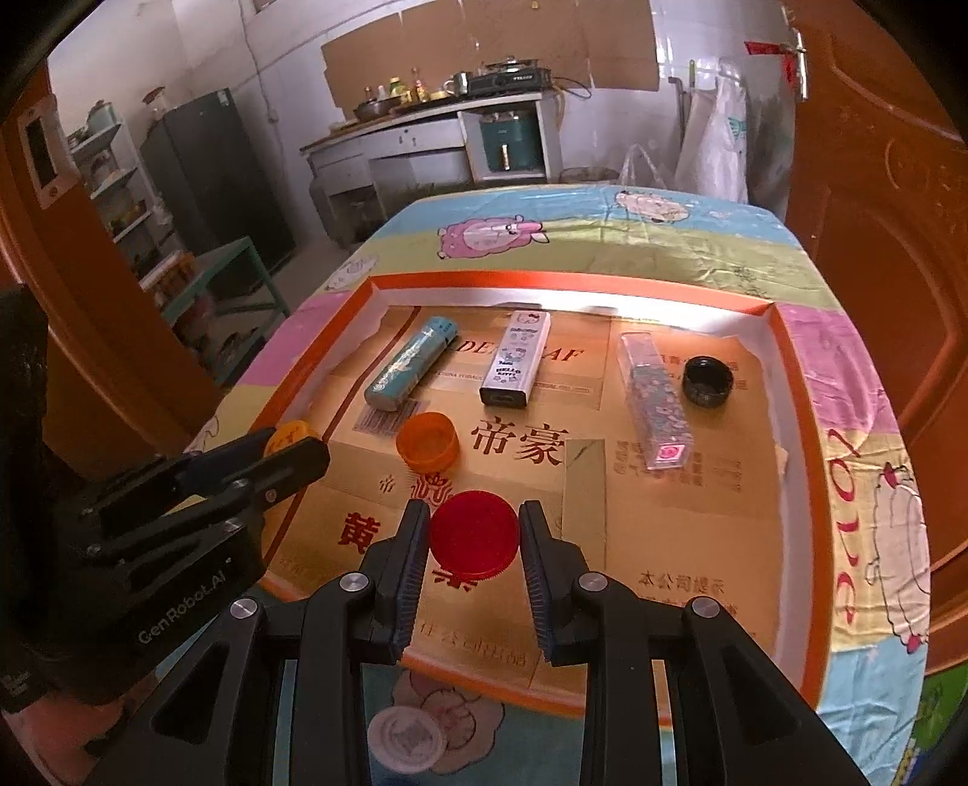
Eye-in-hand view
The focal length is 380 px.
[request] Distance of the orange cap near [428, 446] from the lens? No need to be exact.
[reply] Around 18 cm
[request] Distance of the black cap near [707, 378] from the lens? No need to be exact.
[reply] Around 18 cm
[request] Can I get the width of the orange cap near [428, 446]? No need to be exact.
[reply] Around 3 cm
